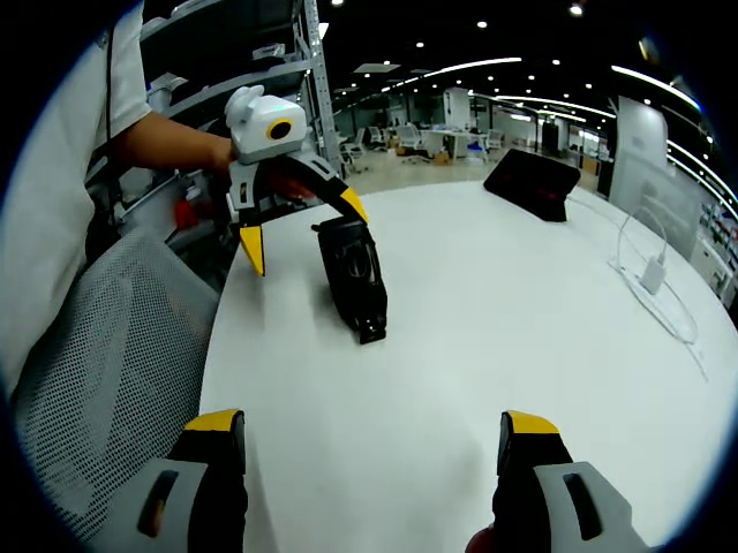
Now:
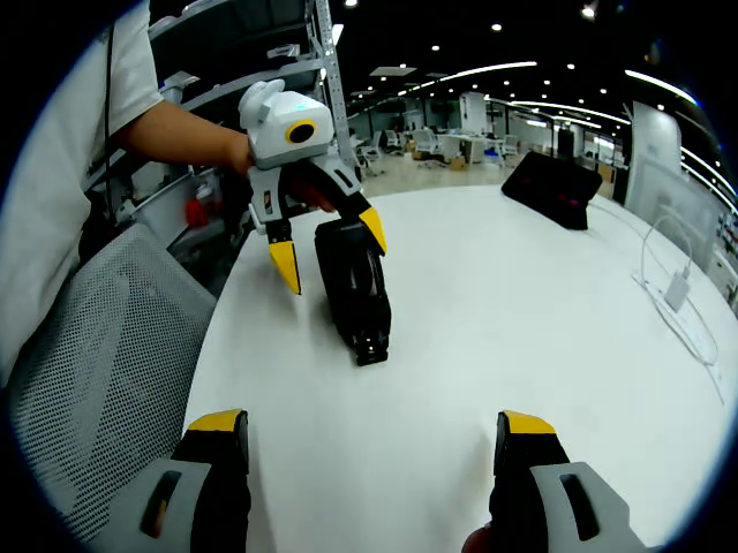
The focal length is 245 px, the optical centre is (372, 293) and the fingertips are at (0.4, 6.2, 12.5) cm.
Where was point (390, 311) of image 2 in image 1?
[386, 295]
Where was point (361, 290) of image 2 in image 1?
[362, 278]
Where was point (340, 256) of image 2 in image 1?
[344, 249]
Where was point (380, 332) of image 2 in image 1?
[378, 313]
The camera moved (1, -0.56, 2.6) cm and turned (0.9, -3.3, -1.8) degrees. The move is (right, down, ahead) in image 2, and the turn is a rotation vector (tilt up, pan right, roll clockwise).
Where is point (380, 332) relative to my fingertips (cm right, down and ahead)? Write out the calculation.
Same point in image 1: (378, 313)
Lens distortion: too large to triangulate
Depth by eye: about 17.7 cm
Right of the camera = (x - centre x) * depth / focal length = (380 - 372) * 17.7 / 245 = 0.6 cm
Down from the camera = (y - centre y) * depth / focal length = (332 - 293) * 17.7 / 245 = 2.8 cm
Offset = (right, down, depth) - fingertips = (0.6, 2.8, 17.7) - (0.4, 6.2, 12.5) = (0.2, -3.4, 5.2) cm
Between the fingers? no
